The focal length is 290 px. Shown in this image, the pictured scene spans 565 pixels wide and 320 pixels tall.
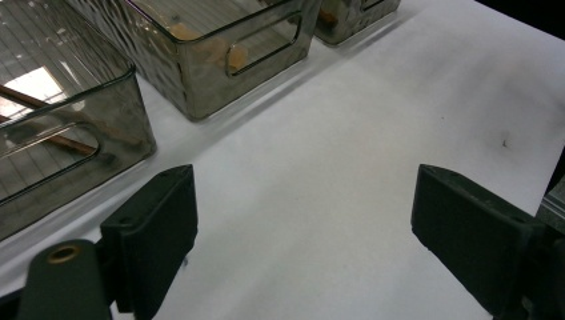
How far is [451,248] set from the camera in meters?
0.083

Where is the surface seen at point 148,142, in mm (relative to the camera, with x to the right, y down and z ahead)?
(-94, -13, 203)

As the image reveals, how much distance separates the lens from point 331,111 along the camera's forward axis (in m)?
0.267

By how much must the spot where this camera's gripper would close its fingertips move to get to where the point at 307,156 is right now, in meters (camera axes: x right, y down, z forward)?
(0.010, -0.011, 0.122)

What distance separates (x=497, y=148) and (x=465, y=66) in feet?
0.406

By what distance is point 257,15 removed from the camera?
20.3 cm

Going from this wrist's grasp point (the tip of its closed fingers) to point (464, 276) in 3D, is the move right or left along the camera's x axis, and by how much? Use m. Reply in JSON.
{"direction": "right", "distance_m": 0.040}

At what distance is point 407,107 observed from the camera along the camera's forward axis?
0.935 feet

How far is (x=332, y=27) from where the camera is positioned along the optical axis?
0.305m

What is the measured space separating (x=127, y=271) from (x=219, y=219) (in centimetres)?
13.7

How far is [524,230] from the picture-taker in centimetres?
6.2

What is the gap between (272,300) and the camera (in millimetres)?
173

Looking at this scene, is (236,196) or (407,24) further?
(407,24)

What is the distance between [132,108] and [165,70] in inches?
2.11

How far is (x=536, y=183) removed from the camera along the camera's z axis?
25.4 cm

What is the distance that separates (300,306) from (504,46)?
42.5 centimetres

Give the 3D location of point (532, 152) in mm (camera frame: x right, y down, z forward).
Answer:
(239, -8, 275)

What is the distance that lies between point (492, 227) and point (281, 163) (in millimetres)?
168

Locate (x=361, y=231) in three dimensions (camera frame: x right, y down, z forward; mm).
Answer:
(57, 50, 206)

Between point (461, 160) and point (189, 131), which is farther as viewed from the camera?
point (461, 160)

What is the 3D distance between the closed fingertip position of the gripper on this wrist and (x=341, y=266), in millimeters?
103

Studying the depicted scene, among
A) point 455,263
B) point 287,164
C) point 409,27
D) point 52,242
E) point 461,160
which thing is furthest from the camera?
point 409,27

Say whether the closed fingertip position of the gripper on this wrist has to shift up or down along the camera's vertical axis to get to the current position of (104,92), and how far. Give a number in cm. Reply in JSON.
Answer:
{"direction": "up", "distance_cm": 4.3}

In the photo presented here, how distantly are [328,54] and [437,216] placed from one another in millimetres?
264

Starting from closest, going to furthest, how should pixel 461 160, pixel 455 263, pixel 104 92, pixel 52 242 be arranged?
1. pixel 455 263
2. pixel 104 92
3. pixel 52 242
4. pixel 461 160

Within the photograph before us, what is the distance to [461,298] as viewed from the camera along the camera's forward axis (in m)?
0.190

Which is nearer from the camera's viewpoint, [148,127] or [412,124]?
[148,127]
